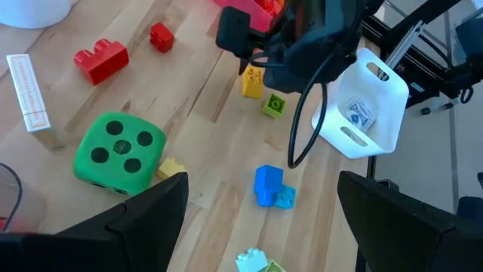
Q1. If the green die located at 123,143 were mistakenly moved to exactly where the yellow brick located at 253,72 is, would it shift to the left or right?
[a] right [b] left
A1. [a]

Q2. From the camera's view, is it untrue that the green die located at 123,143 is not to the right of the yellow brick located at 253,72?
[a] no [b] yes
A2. [a]

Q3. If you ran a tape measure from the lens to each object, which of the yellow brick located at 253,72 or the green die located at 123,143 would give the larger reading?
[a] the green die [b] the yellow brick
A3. [b]

